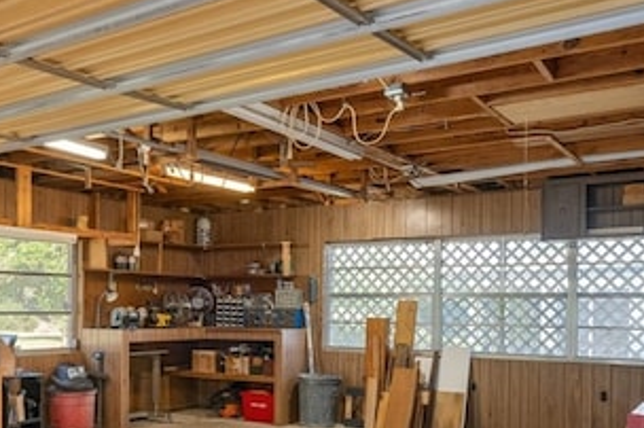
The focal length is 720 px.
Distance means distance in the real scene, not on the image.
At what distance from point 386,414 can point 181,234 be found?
360cm

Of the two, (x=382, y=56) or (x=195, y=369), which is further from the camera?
(x=195, y=369)

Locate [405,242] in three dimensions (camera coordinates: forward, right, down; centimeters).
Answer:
(858, 96, 36)

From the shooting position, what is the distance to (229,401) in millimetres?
8892

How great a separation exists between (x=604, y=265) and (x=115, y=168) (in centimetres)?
487

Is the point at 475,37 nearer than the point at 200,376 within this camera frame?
Yes

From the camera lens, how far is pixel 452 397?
7728mm

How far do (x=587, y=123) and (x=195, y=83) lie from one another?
10.2 ft

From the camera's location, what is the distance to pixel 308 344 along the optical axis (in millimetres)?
8856

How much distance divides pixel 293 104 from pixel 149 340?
4236mm

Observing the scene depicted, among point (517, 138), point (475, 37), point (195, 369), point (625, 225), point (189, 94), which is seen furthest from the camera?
point (195, 369)

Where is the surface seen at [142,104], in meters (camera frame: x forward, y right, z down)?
(4.38, -1.09, -0.65)

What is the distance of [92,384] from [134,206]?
7.00ft

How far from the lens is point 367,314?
8739 mm

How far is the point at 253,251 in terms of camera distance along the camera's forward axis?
9.62m

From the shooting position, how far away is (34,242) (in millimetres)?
7710

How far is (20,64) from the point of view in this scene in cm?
364

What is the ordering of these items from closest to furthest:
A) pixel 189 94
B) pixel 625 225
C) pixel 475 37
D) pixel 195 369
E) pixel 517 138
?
pixel 475 37, pixel 189 94, pixel 517 138, pixel 625 225, pixel 195 369

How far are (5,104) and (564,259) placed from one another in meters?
5.65

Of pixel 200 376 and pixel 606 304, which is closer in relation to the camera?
pixel 606 304

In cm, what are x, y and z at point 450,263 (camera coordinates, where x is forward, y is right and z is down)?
(832, 143, 59)

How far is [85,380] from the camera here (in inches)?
287

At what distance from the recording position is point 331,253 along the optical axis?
906cm
